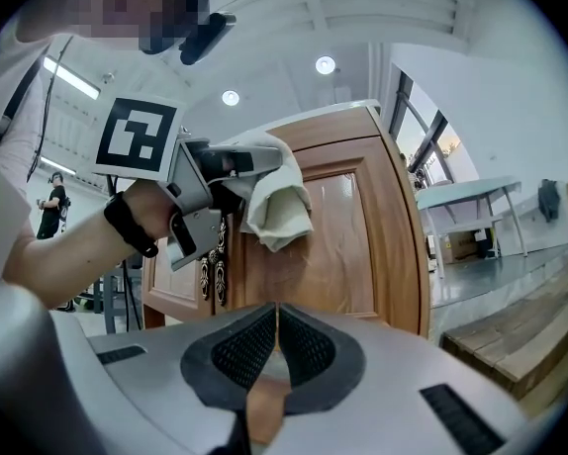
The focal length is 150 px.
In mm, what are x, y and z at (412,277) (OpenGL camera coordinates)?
(150, -58, -140)

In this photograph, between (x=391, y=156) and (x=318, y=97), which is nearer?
(x=391, y=156)

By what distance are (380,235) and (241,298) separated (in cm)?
21.3

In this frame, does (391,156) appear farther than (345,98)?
No

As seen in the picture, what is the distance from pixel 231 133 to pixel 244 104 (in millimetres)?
1774

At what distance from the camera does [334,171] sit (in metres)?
0.199

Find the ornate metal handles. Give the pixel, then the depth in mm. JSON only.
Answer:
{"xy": [220, 261], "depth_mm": 227}

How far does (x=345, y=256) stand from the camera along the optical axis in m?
0.177

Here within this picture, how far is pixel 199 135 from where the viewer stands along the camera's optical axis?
5.810m

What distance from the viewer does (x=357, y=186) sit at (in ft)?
0.612

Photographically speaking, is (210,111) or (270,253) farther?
(210,111)

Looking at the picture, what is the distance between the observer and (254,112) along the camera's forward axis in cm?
505.2

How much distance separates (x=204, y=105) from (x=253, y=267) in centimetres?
688.0

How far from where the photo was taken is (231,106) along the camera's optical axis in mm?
4571

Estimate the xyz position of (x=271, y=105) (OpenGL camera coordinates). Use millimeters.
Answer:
(-439, 4733, -4783)

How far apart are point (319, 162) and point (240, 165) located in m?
0.117

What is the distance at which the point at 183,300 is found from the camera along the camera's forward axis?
262mm

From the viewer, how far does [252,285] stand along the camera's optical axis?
8.33 inches
